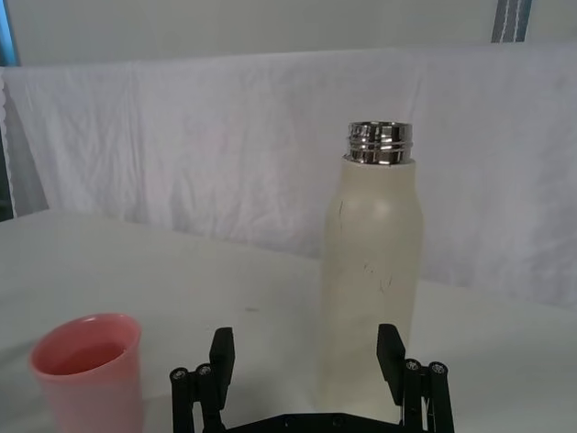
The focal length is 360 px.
Quick one: depth of the spot at pixel (76, 19) in mm? Roughly is fine. Reply in plain English.
Answer:
The spot at pixel (76, 19) sits about 973 mm away.
Depth of the spot at pixel (372, 82) from the viewer in mm? Roughly is fine. Reply in plain English.
Answer:
514 mm from the camera.
Say how far the spot at pixel (172, 210) is from the spot at pixel (76, 19). In mm, please. Roughly is fine. Reply in plain English.
Answer:
Best guess: 651 mm.
Would the spot at pixel (233, 283) be farther from the viewpoint than the spot at pixel (321, 136)? Reply YES or NO.
Answer:
NO.
How far does the camera sit from the spot at pixel (48, 349) in mm? Roughly is fine. Reply in plain English.
Answer:
Depth: 247 mm.
am i right that the spot at pixel (550, 38) is further from camera than the spot at pixel (172, 210)
Reply YES or NO.
Answer:
NO.
What's the length of the vector from the spot at pixel (321, 136) to the spot at pixel (233, 283) in mm? Roughly is fine. Reply in plain English.
Answer:
I'd say 264 mm.
The spot at pixel (372, 82) and the spot at pixel (550, 38): distance in mm? Roughly is fine. Reply in plain English.
Answer:
I'd say 338 mm.
